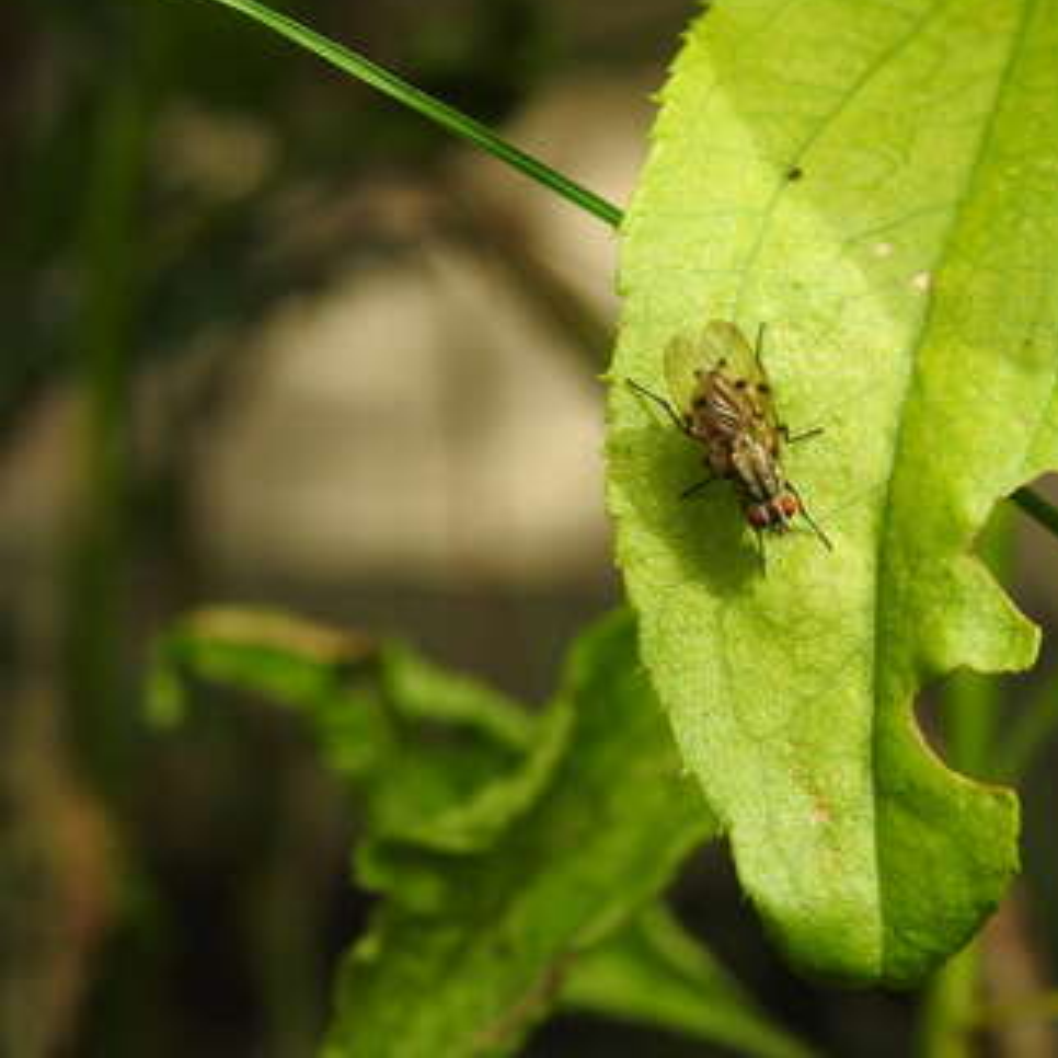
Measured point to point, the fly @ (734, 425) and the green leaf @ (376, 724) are 31 mm apart.
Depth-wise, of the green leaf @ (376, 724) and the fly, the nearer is the fly.
